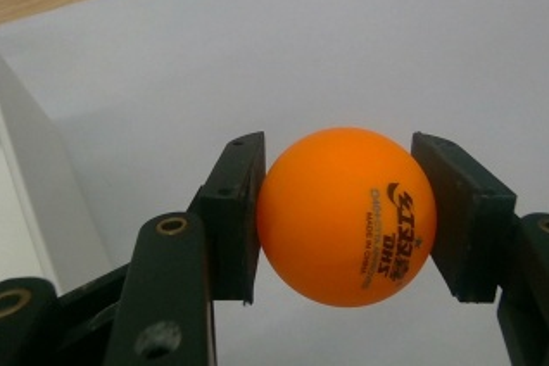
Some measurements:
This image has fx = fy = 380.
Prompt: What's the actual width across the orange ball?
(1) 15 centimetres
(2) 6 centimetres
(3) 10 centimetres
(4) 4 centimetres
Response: (4)

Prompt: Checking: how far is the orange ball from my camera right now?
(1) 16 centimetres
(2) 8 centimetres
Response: (2)

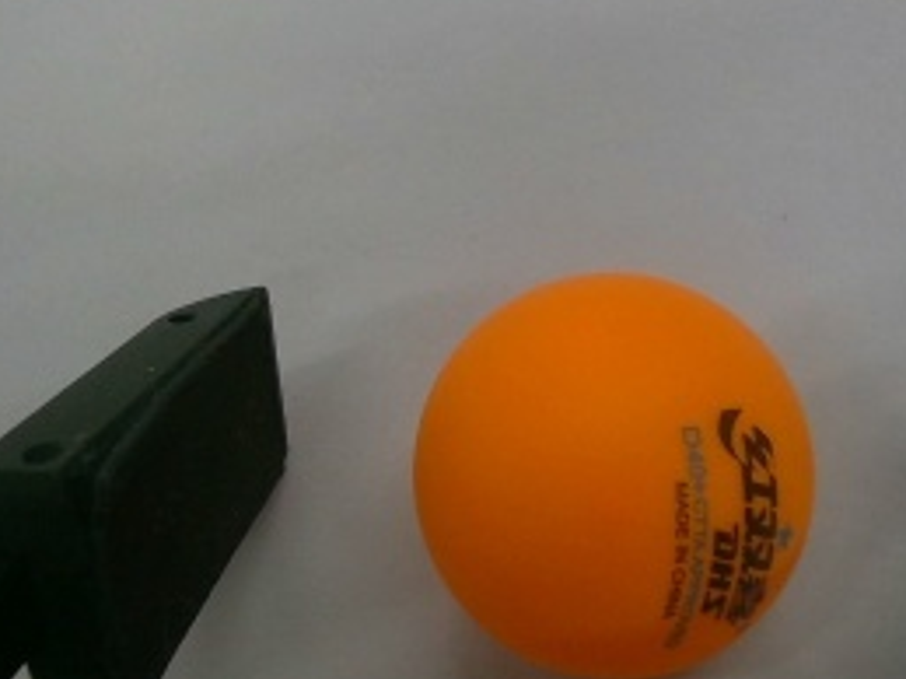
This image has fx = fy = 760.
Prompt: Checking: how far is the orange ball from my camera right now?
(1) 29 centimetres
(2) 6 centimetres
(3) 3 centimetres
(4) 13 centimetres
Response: (2)

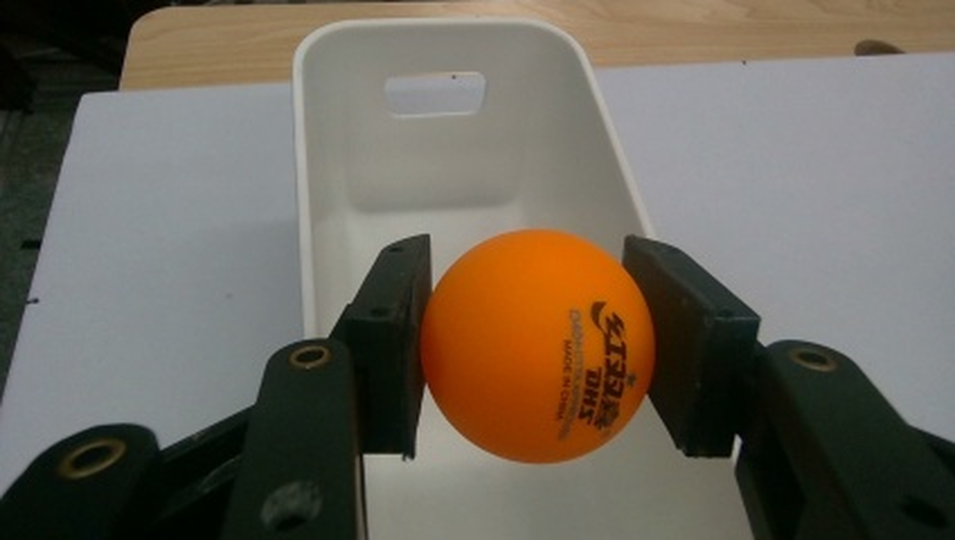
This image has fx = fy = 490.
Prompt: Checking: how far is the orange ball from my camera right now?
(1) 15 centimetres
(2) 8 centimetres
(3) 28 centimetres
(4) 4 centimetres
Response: (2)

